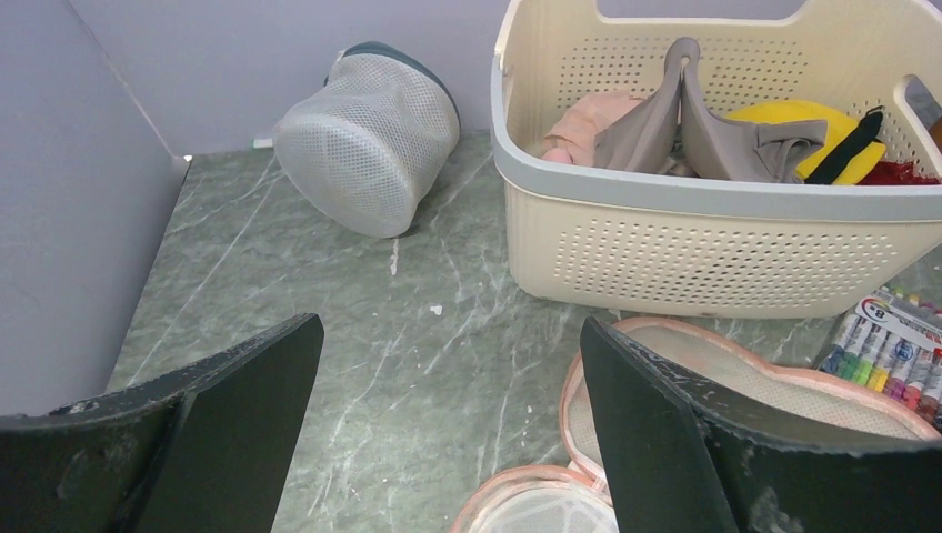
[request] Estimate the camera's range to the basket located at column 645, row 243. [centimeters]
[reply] 37.1 cm
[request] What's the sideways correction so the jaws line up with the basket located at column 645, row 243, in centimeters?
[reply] right 14.1 cm
